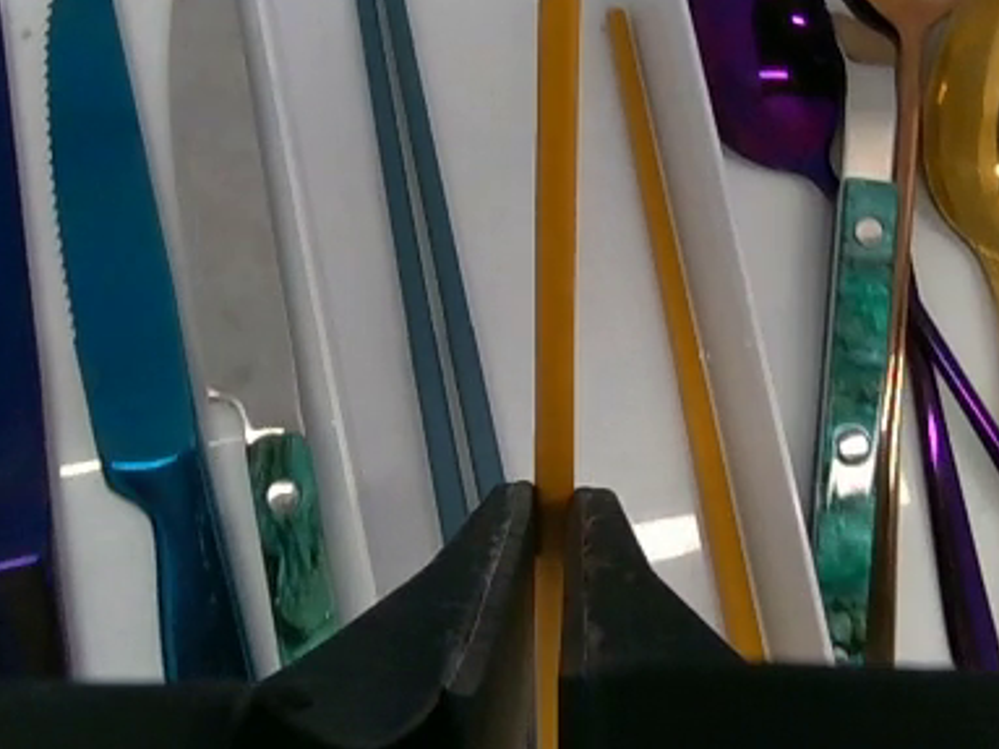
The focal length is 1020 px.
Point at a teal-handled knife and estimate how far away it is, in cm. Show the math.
Position in the image: (238, 293)
Edge pixels: (189, 276), (277, 263)
Size in the image = sqrt((277 - 189)**2 + (276 - 263)**2) = 89 px
Real size ~ 1.7 cm
Depth = focal length * real size / size in the image = 1020 * 1.7 / 89 = 19.5 cm
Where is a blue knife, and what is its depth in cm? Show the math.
Position in the image: (129, 332)
Edge pixels: (74, 317), (174, 297)
Size in the image = sqrt((174 - 74)**2 + (317 - 297)**2) = 102 px
Real size ~ 1.9 cm
Depth = focal length * real size / size in the image = 1020 * 1.9 / 102 = 19.0 cm
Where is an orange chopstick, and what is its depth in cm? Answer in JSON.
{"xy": [718, 515], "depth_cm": 21.6}
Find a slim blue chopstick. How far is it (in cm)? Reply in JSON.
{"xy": [413, 280], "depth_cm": 20.9}
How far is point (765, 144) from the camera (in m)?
0.22
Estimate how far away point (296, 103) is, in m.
0.21
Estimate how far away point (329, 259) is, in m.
0.21
